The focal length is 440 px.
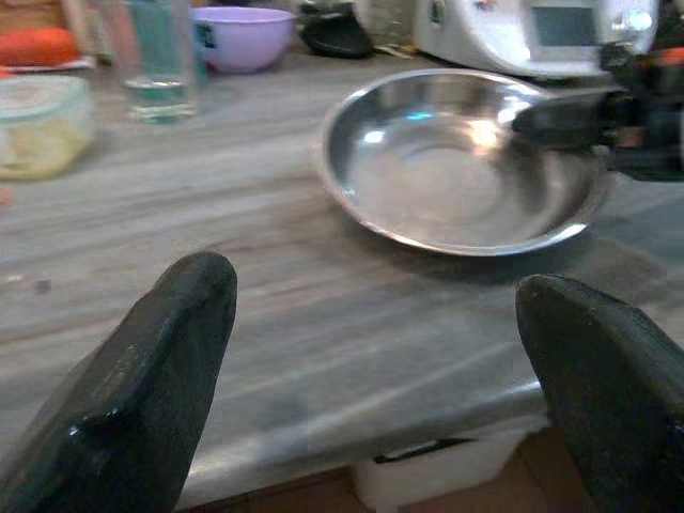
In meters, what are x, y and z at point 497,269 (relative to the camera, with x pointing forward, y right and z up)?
(0.218, 0.075, -0.007)

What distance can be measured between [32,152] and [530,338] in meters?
0.307

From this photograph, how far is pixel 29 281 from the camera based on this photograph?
204 millimetres

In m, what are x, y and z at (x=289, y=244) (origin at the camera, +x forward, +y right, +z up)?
(0.233, -0.031, 0.006)

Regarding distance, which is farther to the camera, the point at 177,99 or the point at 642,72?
the point at 177,99

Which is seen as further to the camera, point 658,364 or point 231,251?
point 231,251

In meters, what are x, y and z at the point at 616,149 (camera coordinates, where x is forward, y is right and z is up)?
(0.232, 0.144, 0.057)

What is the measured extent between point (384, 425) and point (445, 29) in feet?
1.863

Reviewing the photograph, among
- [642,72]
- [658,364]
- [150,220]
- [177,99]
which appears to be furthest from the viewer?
[177,99]

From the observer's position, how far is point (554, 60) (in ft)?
1.706

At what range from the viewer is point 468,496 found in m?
0.845

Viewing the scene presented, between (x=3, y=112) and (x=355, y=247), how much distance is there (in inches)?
9.06

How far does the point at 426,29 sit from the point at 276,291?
0.563 metres

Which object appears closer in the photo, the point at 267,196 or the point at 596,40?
the point at 267,196

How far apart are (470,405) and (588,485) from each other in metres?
0.085

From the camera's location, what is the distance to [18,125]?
0.865 ft

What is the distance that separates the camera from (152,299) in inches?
2.93

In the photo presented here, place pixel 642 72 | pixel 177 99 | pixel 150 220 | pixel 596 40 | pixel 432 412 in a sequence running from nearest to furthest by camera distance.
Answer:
pixel 432 412 → pixel 642 72 → pixel 150 220 → pixel 177 99 → pixel 596 40

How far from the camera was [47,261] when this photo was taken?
0.714ft

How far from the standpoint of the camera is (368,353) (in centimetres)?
17.3

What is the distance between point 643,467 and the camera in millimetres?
62

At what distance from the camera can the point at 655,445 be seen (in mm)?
60

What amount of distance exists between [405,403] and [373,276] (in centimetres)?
7.2
